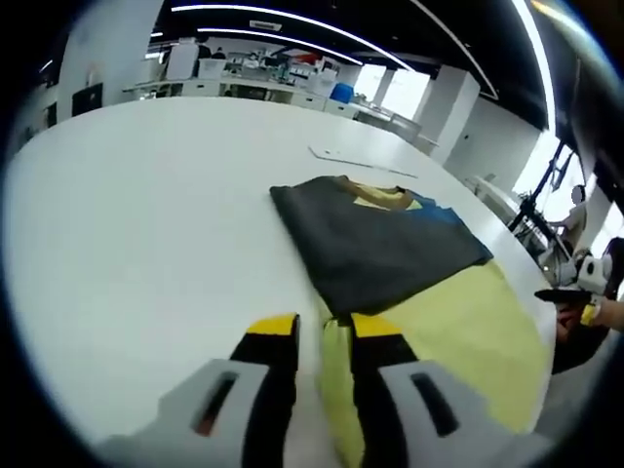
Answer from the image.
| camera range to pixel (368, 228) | 21.4 cm. |
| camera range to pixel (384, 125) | 271.0 cm. |
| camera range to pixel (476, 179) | 184.0 cm. |
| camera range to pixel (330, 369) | 10.1 cm. |
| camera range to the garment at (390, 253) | 19.3 cm. |
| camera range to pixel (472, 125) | 366.8 cm. |
